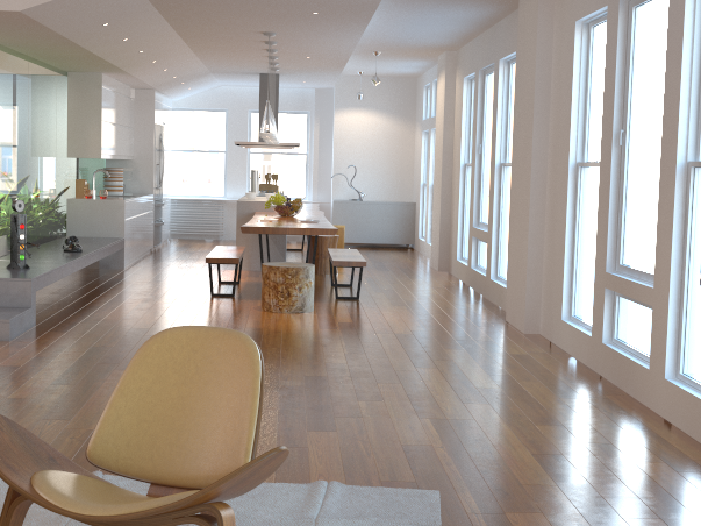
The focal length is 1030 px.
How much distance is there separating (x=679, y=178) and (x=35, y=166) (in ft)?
23.1

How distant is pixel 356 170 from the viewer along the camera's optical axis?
16293 millimetres

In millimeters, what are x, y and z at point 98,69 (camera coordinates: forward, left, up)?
(11292, 2792, 2142)

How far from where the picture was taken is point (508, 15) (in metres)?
9.59

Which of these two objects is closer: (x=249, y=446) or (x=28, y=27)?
(x=249, y=446)

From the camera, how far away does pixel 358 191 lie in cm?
1640

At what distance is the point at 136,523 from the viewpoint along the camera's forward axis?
276 centimetres

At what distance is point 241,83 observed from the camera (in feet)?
52.8

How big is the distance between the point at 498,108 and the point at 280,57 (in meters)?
3.20

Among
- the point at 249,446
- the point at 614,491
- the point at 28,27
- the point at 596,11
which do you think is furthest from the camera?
the point at 28,27

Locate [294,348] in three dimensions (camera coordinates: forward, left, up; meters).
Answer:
(7.16, 0.39, -0.59)

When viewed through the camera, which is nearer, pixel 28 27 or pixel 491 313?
pixel 28 27

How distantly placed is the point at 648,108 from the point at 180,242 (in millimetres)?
11111

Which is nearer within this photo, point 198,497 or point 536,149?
point 198,497

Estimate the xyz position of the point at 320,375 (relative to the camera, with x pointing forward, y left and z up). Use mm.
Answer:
(6276, 185, -682)

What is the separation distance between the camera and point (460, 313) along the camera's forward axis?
9.16m

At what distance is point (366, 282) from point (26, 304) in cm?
459

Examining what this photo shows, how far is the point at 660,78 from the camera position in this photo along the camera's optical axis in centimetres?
583

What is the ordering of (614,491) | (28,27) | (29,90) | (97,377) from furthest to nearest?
(29,90)
(28,27)
(97,377)
(614,491)

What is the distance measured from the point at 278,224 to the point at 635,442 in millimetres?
5425

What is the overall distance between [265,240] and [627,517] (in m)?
8.71

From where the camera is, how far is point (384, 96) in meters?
16.5

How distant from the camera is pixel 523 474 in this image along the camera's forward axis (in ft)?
14.4
